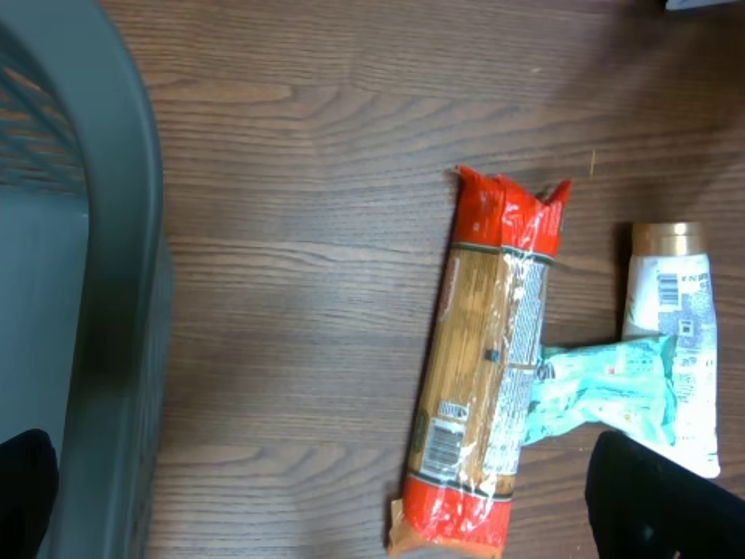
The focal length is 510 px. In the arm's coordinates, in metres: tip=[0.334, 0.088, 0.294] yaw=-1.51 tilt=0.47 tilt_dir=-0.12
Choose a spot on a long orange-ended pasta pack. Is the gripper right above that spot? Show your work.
Long orange-ended pasta pack: at (452, 510)
Where the gripper would land: (276, 325)
Gap right in the picture ≈ 0.132 m
Gap up in the picture ≈ -0.135 m
Picture right, in the arm's axes = (cos(yaw), sin(yaw)) = (cos(-1.51), sin(-1.51)) = (0.061, -0.998)
Picture up, in the arm's axes = (-sin(yaw), cos(yaw)) = (0.998, 0.061)
Move = gap right · picture right + gap up · picture up = 0.132 · (0.061, -0.998) + (-0.135) · (0.998, 0.061) = (-0.127, -0.140) m
New position = tip + move = (0.334, 0.088) + (-0.127, -0.140) = (0.207, -0.052) m
Length of the move = √((-0.127)² + (-0.140)²) = 0.189 m
Lined up (within 0.02 m)? 0.189 ≥ 0.02, so no
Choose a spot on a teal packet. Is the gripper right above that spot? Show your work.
Teal packet: at (602, 382)
Where the gripper would land: (276, 325)
Gap right in the picture ≈ 0.252 m
Gap up in the picture ≈ -0.041 m
Picture right, in the arm's axes = (cos(yaw), sin(yaw)) = (cos(-1.51), sin(-1.51)) = (0.061, -0.998)
Picture up, in the arm's axes = (-sin(yaw), cos(yaw)) = (0.998, 0.061)
Move = gap right · picture right + gap up · picture up = 0.252 · (0.061, -0.998) + (-0.041) · (0.998, 0.061) = (-0.026, -0.254) m
New position = tip + move = (0.334, 0.088) + (-0.026, -0.254) = (0.308, -0.166) m
Length of the move = √((-0.026)² + (-0.254)²) = 0.255 m
Lined up (within 0.02 m)? 0.255 ≥ 0.02, so no
